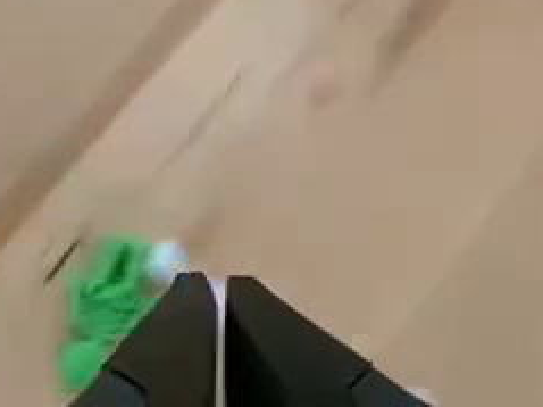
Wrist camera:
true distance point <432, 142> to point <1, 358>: 116 mm.
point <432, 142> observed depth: 191 mm.
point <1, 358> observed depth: 154 mm.
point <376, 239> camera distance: 186 mm.
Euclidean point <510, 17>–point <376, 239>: 68 mm.
